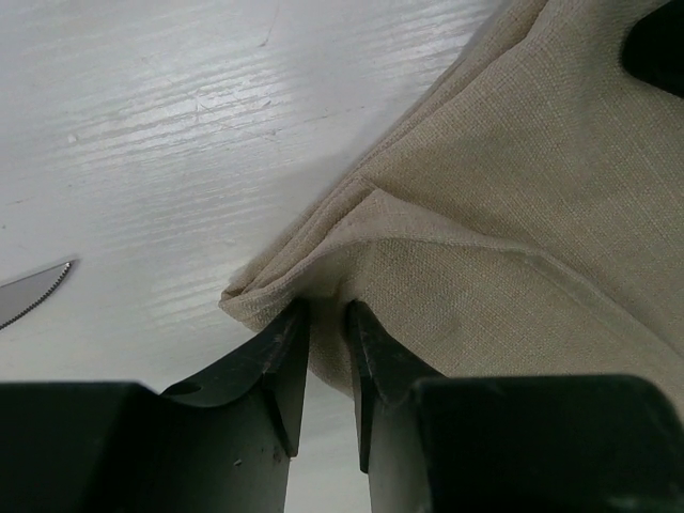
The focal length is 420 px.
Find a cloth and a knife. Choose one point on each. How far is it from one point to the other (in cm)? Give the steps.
Cloth: at (507, 232), depth ≈ 14.3 cm
Knife: at (22, 294), depth ≈ 15.2 cm
Offset across the image ≈ 17.6 cm
Depth offset = 15.2 - 14.3 = 0.9 cm
Total distance = √(offset across the image² + depth offset²) = √(17.6² + 0.9²) = 17.6 cm
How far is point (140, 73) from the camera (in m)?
0.126
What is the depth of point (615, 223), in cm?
14.3
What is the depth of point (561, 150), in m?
0.131
